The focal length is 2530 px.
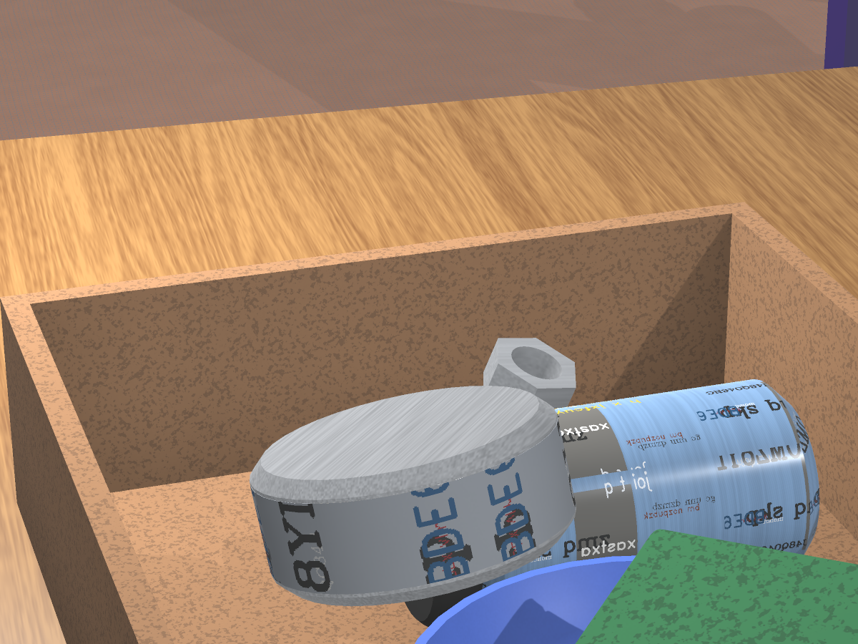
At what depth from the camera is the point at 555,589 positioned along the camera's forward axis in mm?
733

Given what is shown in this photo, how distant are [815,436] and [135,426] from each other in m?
0.224

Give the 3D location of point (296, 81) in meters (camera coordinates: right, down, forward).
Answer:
(-0.170, -0.307, 3.241)

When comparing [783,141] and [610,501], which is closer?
[610,501]

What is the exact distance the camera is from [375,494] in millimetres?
644

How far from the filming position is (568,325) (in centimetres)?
87.2

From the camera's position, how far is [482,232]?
3.480 feet

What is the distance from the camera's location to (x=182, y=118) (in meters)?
3.119

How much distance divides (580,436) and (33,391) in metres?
0.164

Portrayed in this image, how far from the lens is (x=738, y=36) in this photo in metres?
3.398

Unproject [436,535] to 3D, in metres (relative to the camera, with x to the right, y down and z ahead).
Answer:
(0.002, 0.054, 0.646)

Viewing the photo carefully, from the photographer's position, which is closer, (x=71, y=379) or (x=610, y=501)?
(x=610, y=501)

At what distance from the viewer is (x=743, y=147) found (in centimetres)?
115.1

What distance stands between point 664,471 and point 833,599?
104 millimetres

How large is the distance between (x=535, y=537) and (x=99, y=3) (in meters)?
2.972

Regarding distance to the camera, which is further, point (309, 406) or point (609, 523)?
point (309, 406)

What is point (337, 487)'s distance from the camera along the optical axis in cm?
64.9
